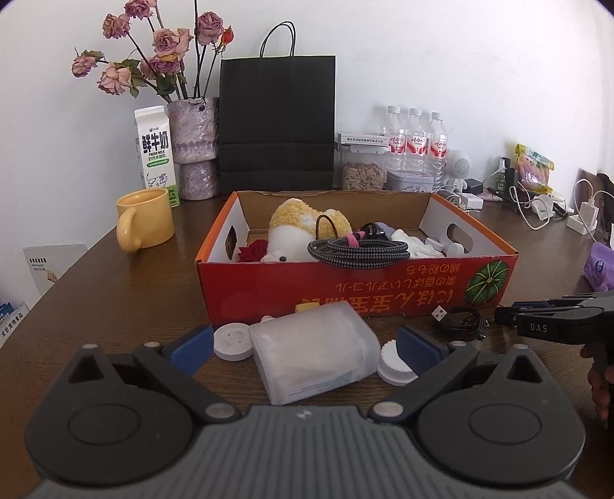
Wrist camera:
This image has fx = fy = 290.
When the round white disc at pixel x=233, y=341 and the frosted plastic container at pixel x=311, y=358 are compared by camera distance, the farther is the round white disc.
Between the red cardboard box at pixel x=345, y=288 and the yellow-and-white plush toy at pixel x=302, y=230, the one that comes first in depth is the red cardboard box.
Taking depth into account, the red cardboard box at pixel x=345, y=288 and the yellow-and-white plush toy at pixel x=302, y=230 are nine centimetres apart.
